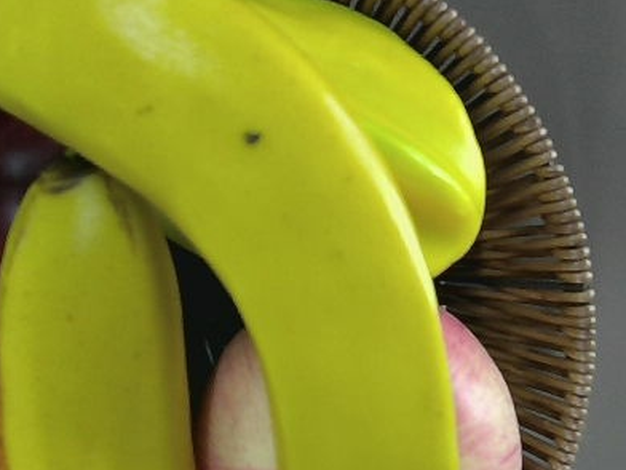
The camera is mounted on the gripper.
Operator: Depth difference? the surface at x=612, y=253 vs. the basket at x=538, y=270. Answer in inches.
Robot: Around 1.5 inches deeper.
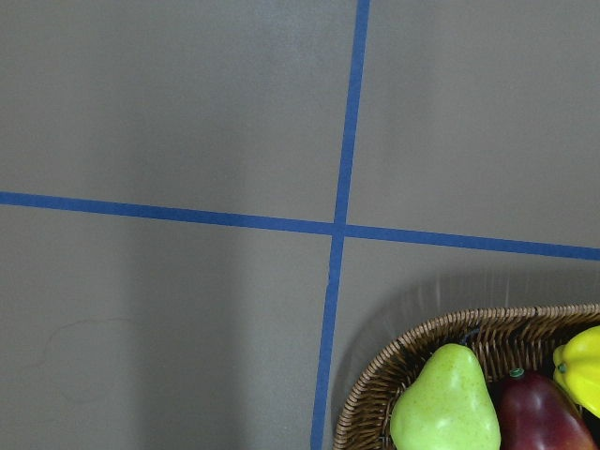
Operator: Depth difference? the surface at x=570, y=200 vs. the green pear at x=445, y=404. Answer in inches.
Robot: Around 2.7 inches deeper.
